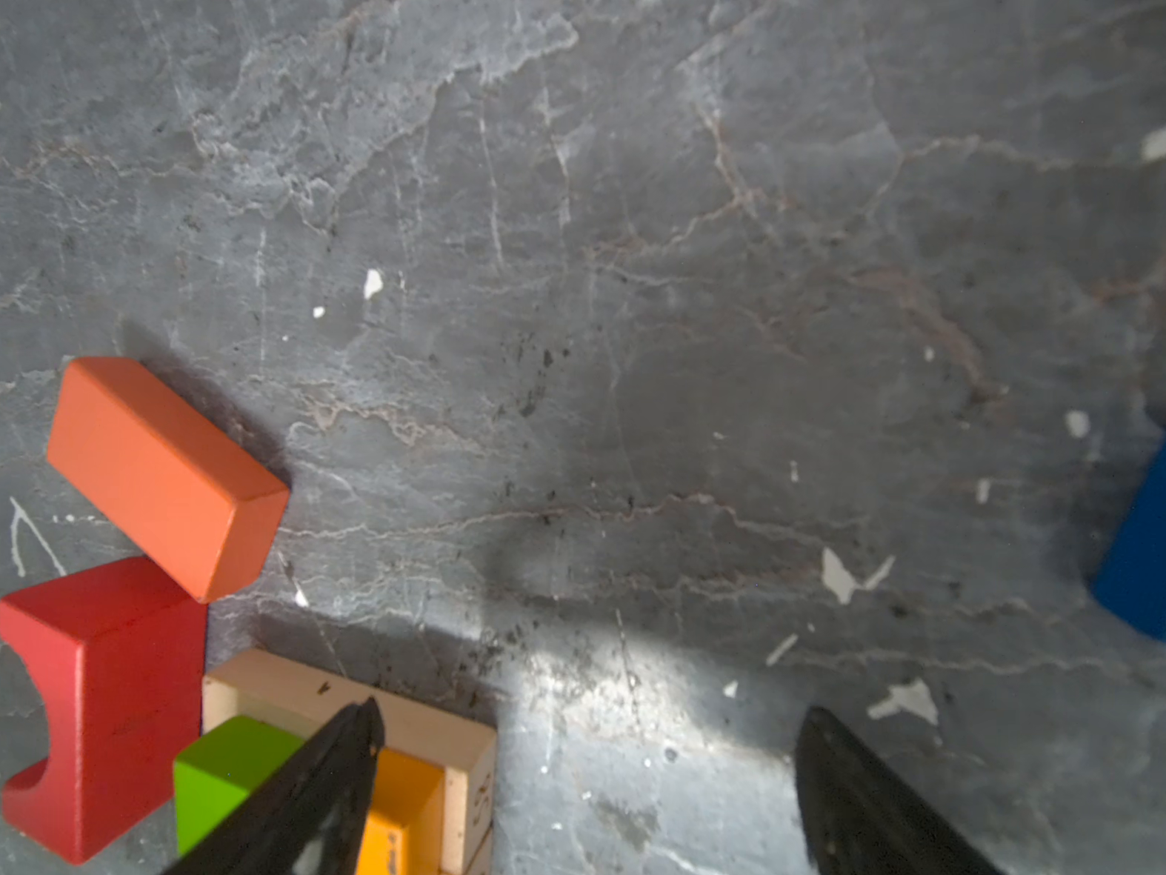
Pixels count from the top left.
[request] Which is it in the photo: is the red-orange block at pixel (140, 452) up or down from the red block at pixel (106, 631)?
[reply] up
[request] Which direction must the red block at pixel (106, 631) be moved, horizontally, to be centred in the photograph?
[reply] right
